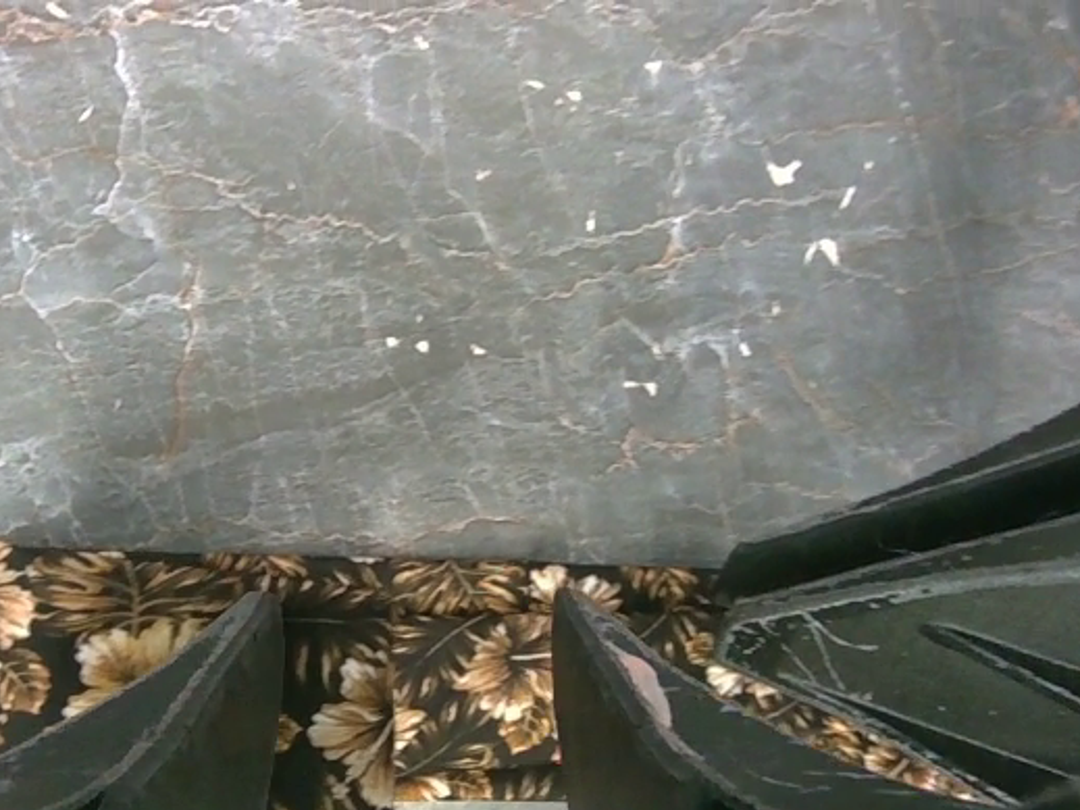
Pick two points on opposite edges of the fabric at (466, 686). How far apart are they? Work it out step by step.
True size ≈ 5.0 cm
Edges: (462, 797), (471, 562)
Size in pixels = sqrt((471 - 462)^2 + (797 - 562)^2) = 235 px
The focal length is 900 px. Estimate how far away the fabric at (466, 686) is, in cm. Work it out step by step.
Depth = focal length * true size / size in pixels = 900 * 5.0 / 235 = 19.1 cm
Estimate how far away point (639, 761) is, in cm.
8.4
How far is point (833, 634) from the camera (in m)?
0.156
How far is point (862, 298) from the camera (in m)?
0.251
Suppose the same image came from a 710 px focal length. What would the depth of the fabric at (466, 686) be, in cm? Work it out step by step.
Depth = focal length * true size / size in pixels = 710 * 5.0 / 235 = 15.1 cm
